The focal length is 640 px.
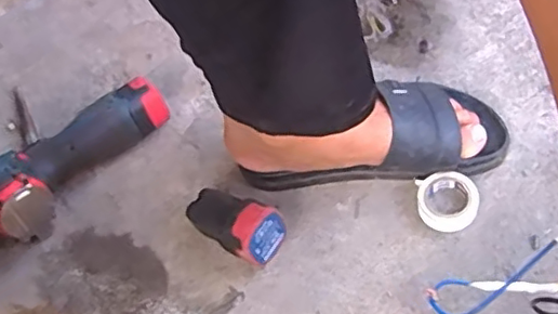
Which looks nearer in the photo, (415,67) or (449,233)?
(449,233)

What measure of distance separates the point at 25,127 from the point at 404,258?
17.68 inches

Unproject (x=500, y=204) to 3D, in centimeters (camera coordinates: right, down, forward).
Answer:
(21.8, 4.6, 60.8)

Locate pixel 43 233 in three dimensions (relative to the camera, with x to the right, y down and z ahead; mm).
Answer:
(-226, 74, 662)

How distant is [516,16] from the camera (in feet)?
2.436

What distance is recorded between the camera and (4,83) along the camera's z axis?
0.818m

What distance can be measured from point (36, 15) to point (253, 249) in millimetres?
491

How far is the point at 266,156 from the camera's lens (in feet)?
1.970

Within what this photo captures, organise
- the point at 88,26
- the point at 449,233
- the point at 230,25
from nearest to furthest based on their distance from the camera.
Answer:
1. the point at 230,25
2. the point at 449,233
3. the point at 88,26

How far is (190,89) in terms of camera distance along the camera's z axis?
0.758 m

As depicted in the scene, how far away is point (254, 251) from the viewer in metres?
0.585

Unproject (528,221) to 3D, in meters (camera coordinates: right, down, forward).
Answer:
(0.241, 0.062, 0.594)

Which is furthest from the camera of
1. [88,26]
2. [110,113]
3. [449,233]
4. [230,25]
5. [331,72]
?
[88,26]

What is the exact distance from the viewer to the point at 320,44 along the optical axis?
42.9 centimetres

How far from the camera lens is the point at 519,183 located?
24.33 inches

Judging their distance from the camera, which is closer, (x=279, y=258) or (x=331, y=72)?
(x=331, y=72)

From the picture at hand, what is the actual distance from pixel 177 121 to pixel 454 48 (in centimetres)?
32.8

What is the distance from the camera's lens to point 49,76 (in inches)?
32.06

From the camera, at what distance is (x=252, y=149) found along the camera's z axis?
606 mm

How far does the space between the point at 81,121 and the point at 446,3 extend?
1.438 feet

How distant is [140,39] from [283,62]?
1.414 feet

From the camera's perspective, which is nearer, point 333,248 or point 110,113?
point 333,248

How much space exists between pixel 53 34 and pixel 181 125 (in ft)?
0.799
